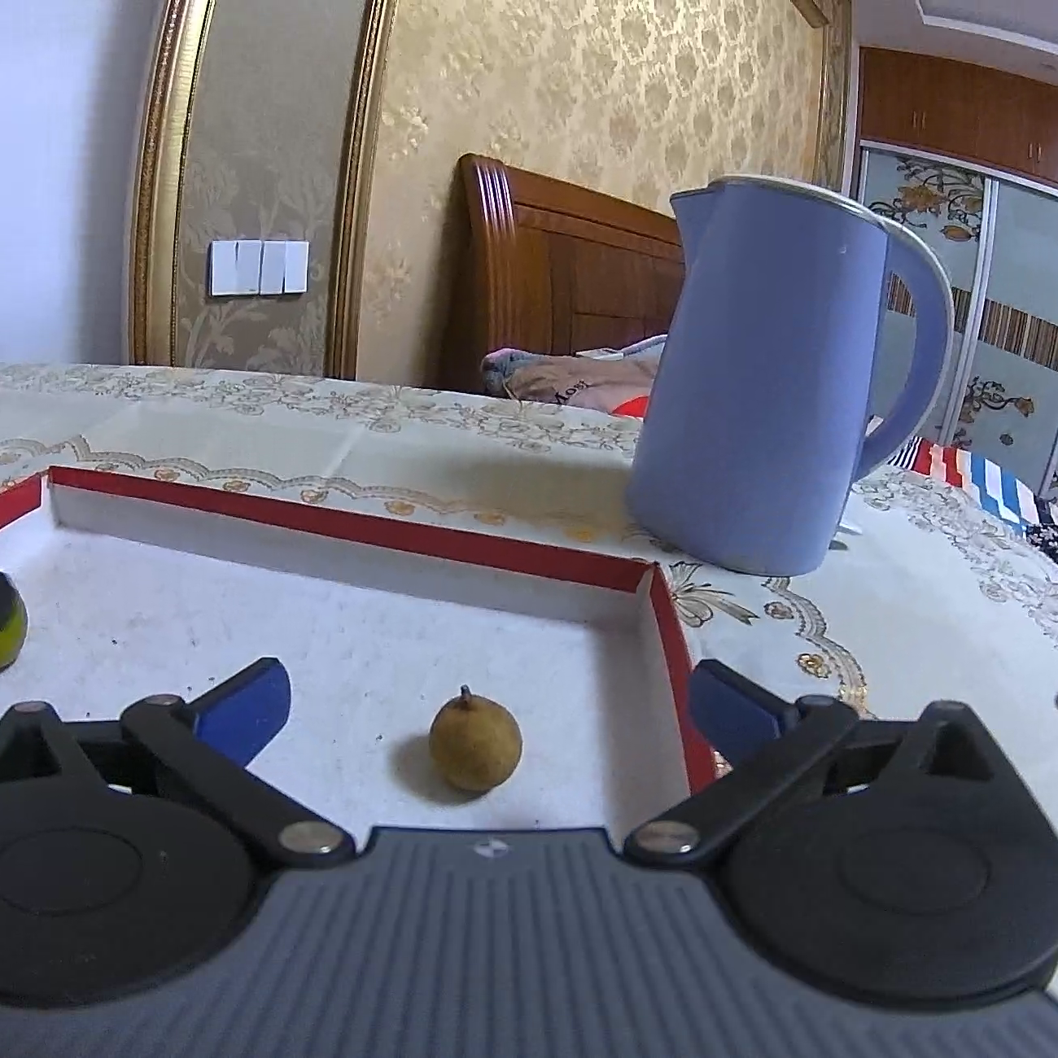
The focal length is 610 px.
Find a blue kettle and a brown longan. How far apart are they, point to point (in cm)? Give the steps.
Blue kettle: pixel (776, 367), depth: about 31.1 cm
Brown longan: pixel (476, 739), depth: about 17.2 cm
Gap across the image: about 22.5 cm
Depth gap = 31.1 - 17.2 = 13.9 cm
Straight-line distance = sqrt(gap across the image^2 + depth gap^2) = sqrt(22.5^2 + 13.9^2) = 26.4 cm
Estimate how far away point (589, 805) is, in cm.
17.8
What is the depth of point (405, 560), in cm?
26.6
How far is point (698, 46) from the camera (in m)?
1.411
